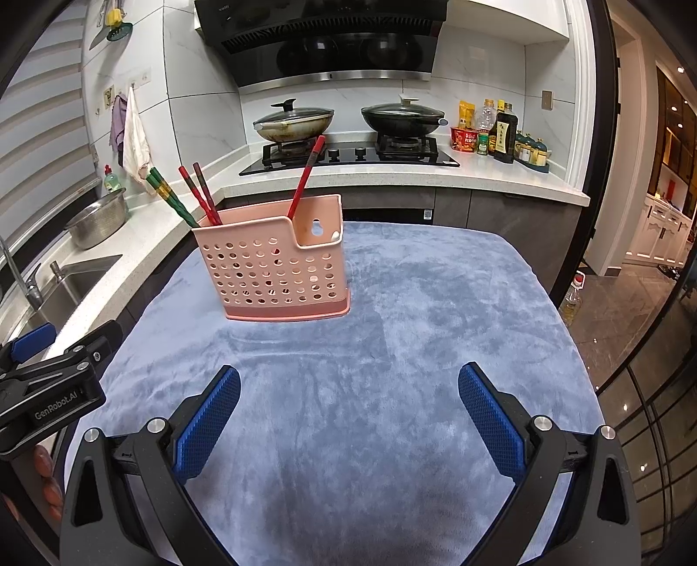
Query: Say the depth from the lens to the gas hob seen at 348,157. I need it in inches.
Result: 33.9 in
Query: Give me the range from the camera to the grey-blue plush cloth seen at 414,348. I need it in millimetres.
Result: 300 mm
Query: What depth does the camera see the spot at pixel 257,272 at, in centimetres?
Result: 31.3 cm
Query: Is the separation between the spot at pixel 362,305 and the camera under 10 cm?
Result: no
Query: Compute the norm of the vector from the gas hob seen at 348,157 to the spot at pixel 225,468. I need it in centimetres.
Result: 93.1 cm
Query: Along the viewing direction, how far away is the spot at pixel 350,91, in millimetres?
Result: 998 mm
